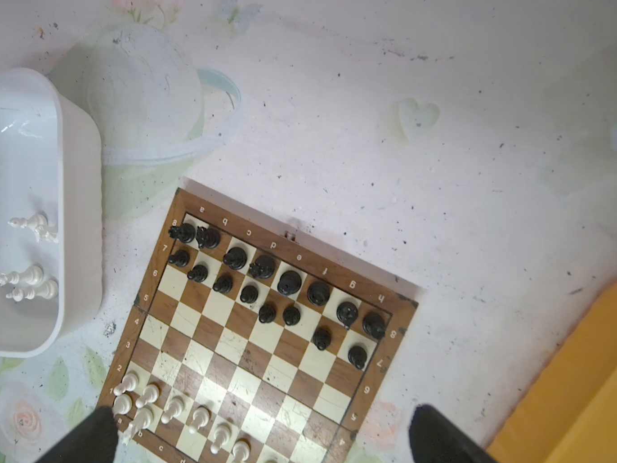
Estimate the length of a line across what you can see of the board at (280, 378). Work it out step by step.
True size: about 23.8 cm
Edge pixels: (132, 307), (363, 418)
Size in pixels = sqrt((363 - 132)^2 + (418 - 307)^2) = 256 px
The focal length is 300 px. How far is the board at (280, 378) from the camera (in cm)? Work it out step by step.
Depth = focal length * true size / size in pixels = 300 * 23.8 / 256 = 27.9 cm
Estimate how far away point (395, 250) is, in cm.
26.8
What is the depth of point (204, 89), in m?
0.302
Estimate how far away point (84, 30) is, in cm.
32.9
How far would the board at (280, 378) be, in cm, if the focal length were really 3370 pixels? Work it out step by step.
Depth = focal length * true size / size in pixels = 3370 * 23.8 / 256 = 313.3 cm
